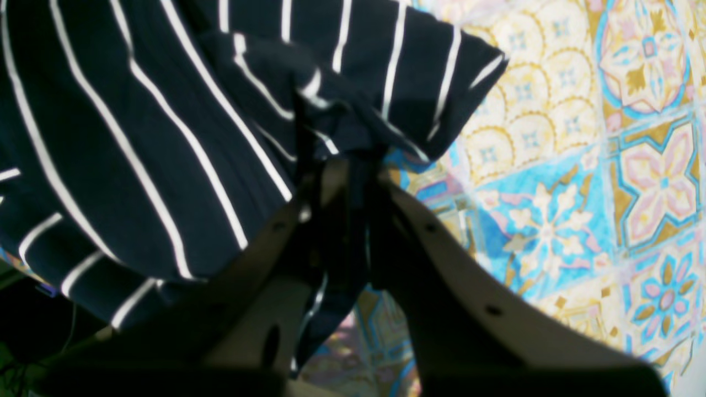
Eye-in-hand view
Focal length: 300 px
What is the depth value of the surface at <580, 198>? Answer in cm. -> 19.0 cm
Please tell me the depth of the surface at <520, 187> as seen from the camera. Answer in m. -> 0.184 m
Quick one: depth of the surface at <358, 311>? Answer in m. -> 0.184 m
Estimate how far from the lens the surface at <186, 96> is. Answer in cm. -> 13.8 cm
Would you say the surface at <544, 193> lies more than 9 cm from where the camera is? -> yes
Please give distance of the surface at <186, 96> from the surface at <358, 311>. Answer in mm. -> 147 mm
